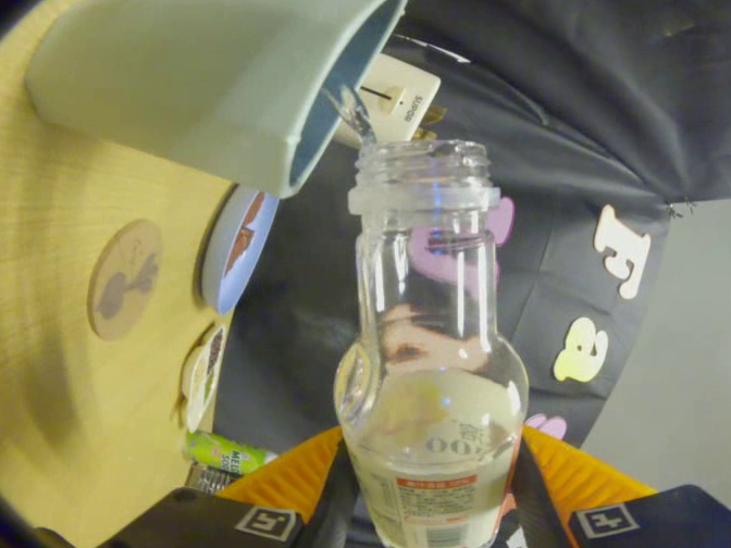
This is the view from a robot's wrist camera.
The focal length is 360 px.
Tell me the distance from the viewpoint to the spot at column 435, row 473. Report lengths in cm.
I'd estimate 8.7 centimetres.
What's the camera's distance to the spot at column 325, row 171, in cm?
About 86.5 centimetres from the camera.
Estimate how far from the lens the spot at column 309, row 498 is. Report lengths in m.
Close to 0.086 metres.
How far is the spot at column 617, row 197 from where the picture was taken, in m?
That's 1.061 metres.
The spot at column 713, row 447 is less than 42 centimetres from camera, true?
No
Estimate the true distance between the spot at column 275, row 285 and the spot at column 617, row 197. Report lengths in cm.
Approximately 121.5 centimetres.
